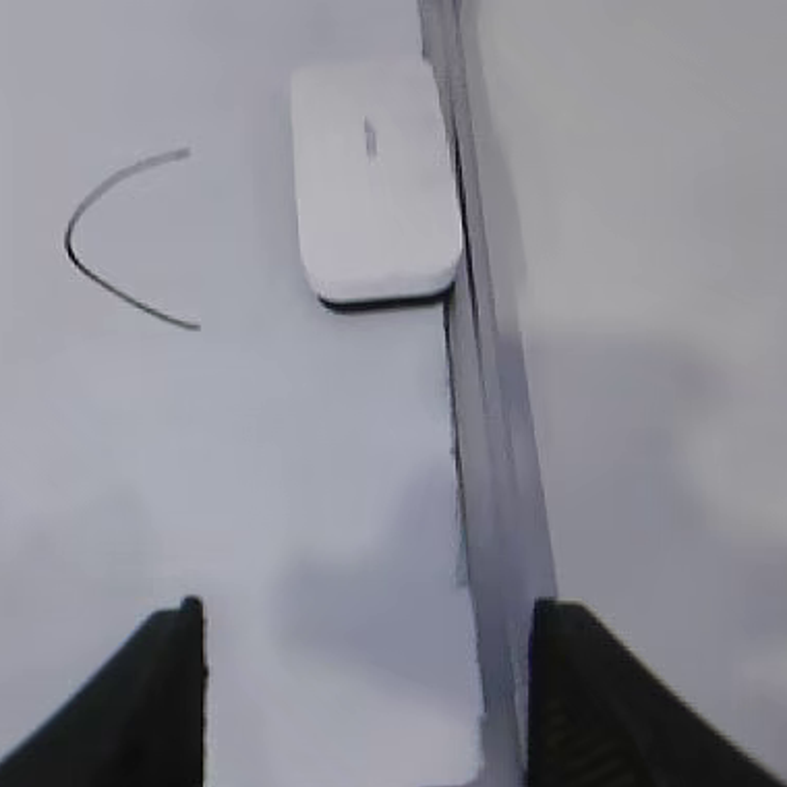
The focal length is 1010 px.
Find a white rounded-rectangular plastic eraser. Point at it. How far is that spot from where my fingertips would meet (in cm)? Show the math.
Where the fingertips would meet: at (361, 672), depth ≈ 12.1 cm
White rounded-rectangular plastic eraser: at (373, 170), depth ≈ 39.5 cm
Ahead = object depth − fingertip depth = 39.5 − 12.1 = 27.4 cm
Right of the fingertips ≈ 0.2 cm
Down from the fingertips ≈ -13.7 cm
Total distance = √(ahead² + right² + down²) = √(27.4² + 0.2² + (-13.7)²) = 30.6 cm
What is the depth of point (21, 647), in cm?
32.9
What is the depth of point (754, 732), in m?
0.31
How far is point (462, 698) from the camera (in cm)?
31.4
